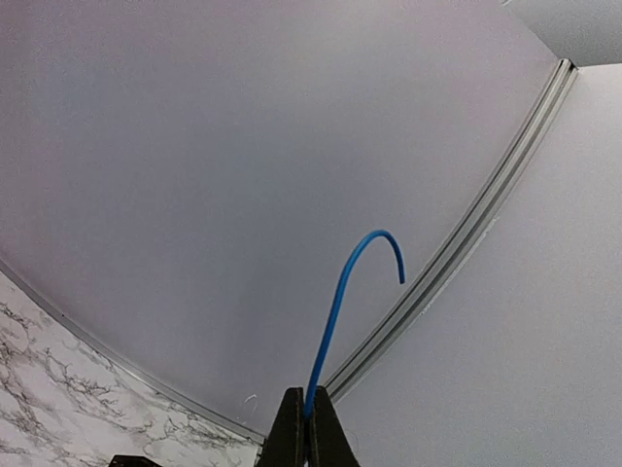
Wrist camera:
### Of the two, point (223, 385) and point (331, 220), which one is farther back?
point (223, 385)

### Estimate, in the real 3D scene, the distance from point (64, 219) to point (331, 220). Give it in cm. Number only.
49.9

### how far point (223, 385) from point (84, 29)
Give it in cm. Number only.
72.8

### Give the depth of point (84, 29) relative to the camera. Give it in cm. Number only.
43.4

